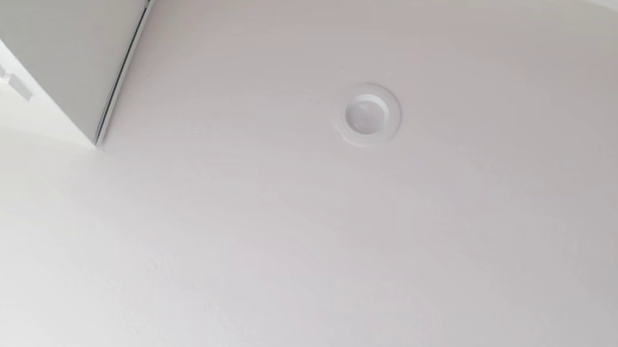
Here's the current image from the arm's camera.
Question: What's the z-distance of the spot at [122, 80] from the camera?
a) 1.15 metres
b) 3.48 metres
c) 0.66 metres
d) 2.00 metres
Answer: a

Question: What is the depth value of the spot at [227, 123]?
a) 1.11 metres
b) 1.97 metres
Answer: a

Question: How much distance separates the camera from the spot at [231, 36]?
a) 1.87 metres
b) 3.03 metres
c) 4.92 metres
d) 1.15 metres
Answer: d

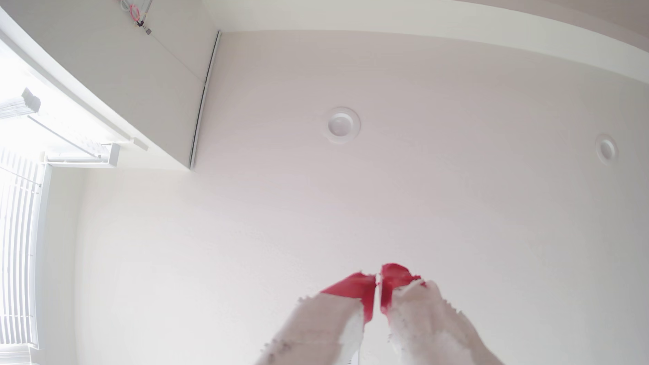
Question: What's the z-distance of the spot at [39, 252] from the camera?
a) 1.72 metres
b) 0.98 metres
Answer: b

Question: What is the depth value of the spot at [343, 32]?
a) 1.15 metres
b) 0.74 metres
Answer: a

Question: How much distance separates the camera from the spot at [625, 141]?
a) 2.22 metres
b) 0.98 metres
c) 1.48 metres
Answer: b

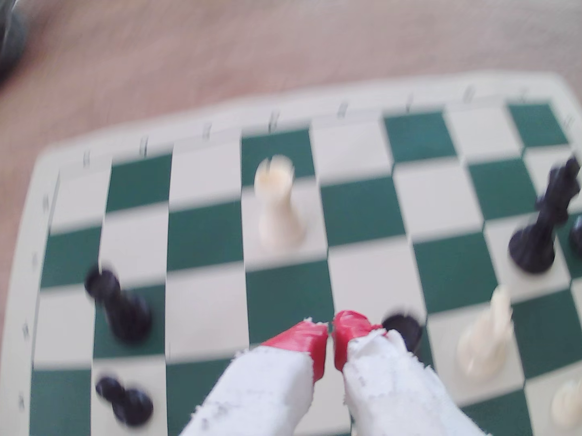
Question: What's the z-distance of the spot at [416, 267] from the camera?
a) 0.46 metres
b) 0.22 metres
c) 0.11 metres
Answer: b

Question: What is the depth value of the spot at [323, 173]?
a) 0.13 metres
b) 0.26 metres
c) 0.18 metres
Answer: b

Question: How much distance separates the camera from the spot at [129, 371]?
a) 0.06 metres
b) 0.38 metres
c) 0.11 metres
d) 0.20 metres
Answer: d

